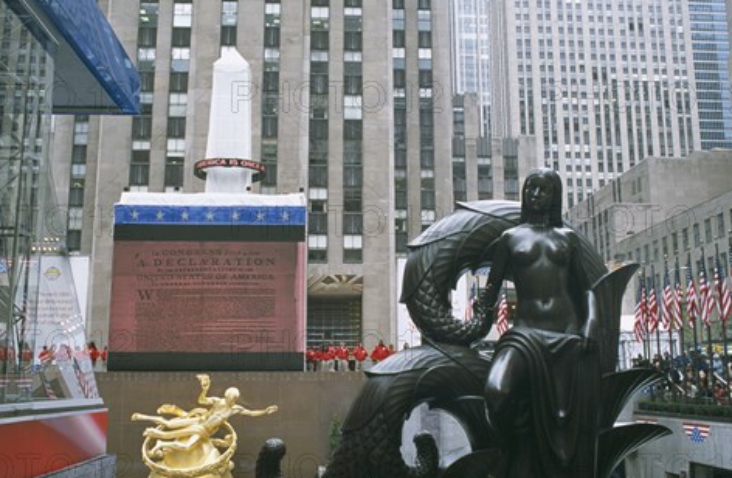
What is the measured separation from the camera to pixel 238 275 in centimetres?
2349

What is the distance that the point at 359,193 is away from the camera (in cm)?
5229

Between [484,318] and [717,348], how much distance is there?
39.9 metres

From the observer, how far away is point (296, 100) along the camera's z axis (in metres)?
52.2

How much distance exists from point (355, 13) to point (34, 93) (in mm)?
46802

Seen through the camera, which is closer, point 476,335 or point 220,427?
point 476,335

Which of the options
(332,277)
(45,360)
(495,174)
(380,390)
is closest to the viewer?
(380,390)

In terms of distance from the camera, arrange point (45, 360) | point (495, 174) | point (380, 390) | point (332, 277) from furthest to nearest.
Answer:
point (495, 174)
point (332, 277)
point (45, 360)
point (380, 390)

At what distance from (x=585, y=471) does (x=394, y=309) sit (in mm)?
41443

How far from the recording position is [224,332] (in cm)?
2313

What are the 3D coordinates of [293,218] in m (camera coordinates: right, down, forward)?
(-2.23, -0.64, 24.19)

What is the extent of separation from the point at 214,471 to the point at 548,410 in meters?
14.9

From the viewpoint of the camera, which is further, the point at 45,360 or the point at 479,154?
the point at 479,154

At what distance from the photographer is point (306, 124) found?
52.9m

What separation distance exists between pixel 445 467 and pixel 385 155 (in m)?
44.7

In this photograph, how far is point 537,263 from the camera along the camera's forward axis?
700cm

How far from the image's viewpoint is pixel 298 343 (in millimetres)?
23515

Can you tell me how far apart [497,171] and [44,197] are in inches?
2230

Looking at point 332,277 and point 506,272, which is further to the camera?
point 332,277

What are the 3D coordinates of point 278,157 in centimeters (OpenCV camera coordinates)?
(-576, -535, 5159)

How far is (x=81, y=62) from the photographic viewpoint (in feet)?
38.9

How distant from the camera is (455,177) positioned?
64.5 m

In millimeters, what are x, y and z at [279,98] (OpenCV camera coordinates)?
(-5717, -9330, 52241)
